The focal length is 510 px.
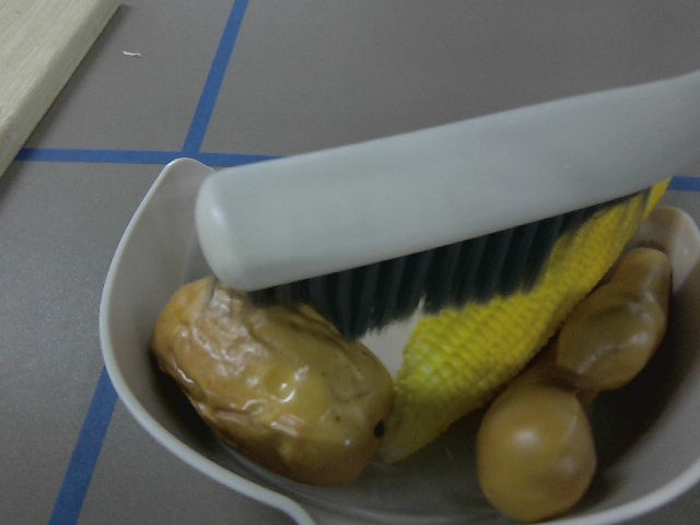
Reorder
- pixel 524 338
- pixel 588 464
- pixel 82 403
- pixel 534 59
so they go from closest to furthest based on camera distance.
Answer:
pixel 588 464, pixel 524 338, pixel 82 403, pixel 534 59

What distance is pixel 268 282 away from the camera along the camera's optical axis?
126mm

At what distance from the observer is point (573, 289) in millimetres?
185

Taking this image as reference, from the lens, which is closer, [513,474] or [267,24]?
[513,474]

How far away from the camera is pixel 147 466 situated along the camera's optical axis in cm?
19.2

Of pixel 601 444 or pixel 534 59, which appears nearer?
pixel 601 444

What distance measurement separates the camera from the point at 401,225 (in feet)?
0.417

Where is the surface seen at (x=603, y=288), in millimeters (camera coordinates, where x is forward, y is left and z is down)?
(193, -96, 9)

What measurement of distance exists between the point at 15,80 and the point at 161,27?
0.102 m

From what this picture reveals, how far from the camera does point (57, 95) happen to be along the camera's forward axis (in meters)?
0.311

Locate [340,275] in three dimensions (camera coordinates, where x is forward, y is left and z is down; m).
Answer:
(0.160, 0.003, 0.003)

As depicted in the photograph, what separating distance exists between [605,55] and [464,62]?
0.302 feet

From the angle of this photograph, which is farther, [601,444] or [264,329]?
[601,444]

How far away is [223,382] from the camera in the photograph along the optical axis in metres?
0.156

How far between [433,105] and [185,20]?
0.620 ft

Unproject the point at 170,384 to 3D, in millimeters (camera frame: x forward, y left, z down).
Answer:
(189, 67, 44)

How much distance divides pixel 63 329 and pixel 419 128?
208 mm

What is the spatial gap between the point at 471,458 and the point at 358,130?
186 millimetres

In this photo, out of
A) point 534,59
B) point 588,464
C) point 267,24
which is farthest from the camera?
point 267,24

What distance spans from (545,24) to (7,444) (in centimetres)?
38.4

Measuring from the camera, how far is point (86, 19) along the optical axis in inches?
13.03

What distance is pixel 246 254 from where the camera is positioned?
0.119 metres

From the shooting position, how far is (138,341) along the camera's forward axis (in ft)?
0.624
